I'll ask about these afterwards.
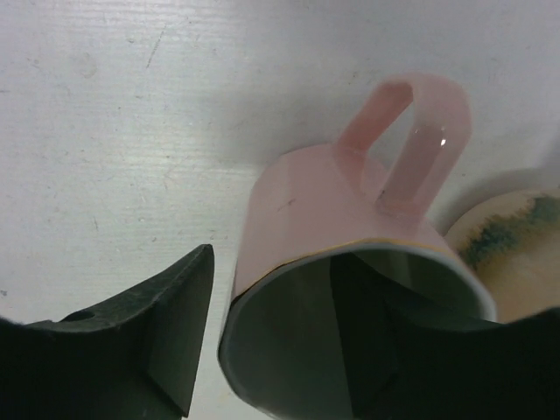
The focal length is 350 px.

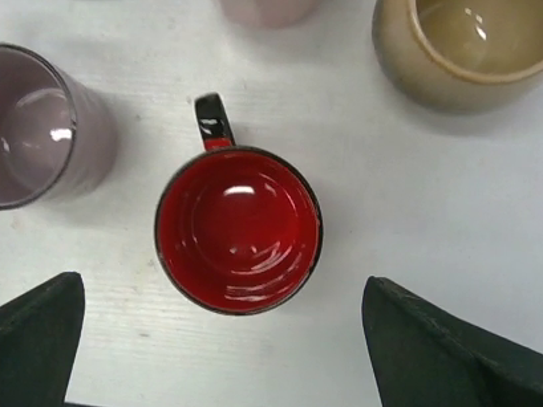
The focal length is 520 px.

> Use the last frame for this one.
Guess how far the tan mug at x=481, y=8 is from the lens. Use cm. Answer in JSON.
{"result_cm": 33.6}
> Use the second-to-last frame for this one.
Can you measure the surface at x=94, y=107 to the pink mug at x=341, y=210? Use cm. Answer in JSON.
{"result_cm": 14.6}
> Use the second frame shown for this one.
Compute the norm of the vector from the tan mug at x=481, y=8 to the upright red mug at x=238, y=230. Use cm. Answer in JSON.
{"result_cm": 20.6}
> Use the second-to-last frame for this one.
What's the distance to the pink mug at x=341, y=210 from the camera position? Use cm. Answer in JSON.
{"result_cm": 9.7}
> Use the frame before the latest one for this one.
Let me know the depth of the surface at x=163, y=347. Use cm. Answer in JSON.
{"result_cm": 8.4}
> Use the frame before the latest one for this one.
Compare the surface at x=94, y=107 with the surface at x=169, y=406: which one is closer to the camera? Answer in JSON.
{"result": "surface at x=169, y=406"}
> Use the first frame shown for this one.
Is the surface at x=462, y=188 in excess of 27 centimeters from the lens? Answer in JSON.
{"result": false}
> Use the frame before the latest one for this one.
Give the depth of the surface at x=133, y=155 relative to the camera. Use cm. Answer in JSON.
{"result_cm": 18.8}
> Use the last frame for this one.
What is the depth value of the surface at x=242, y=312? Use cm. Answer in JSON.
{"result_cm": 27.1}
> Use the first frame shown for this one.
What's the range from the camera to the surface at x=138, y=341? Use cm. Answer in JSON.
{"result_cm": 6.7}
